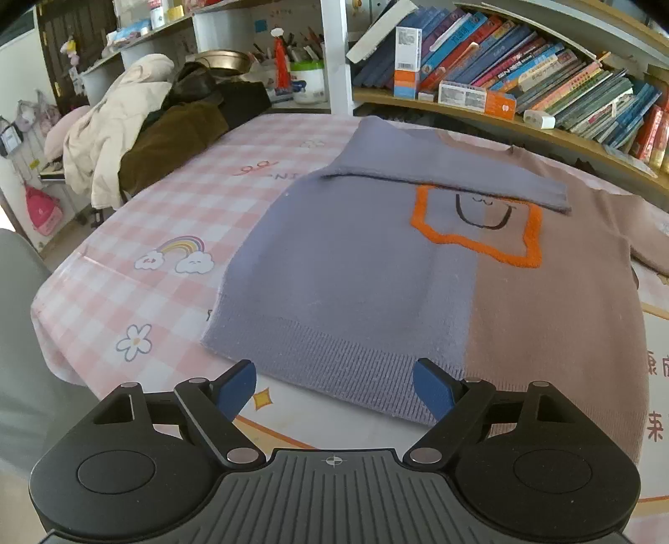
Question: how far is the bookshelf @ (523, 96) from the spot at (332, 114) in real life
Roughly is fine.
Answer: Roughly 380 millimeters.

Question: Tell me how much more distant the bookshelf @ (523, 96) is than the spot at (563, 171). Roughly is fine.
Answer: Looks like 78 millimeters.

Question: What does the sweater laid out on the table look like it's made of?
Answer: Knitted yarn

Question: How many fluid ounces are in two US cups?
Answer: 16 fluid ounces

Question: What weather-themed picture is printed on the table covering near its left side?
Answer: A rainbow with clouds

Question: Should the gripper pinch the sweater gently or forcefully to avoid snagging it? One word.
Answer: Gently

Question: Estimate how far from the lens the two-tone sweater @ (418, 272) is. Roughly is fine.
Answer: Approximately 236 millimeters.

